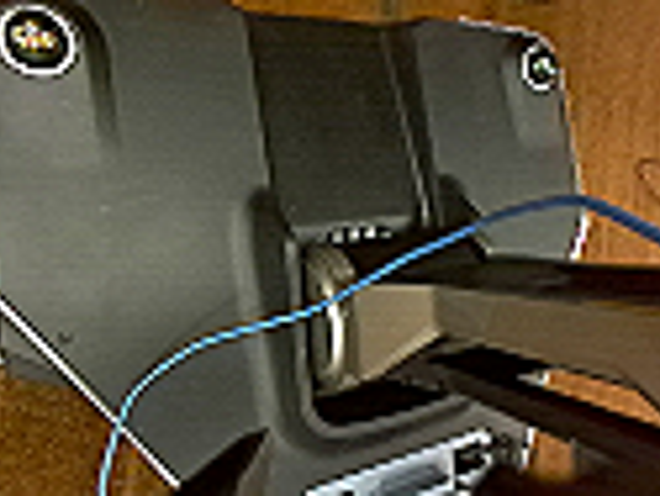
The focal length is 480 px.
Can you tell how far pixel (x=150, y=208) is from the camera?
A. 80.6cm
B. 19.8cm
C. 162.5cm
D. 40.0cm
D
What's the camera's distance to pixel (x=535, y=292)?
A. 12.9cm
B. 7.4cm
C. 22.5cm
C
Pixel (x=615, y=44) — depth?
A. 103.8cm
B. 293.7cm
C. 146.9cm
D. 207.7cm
A
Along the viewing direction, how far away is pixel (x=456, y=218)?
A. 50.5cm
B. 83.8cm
A
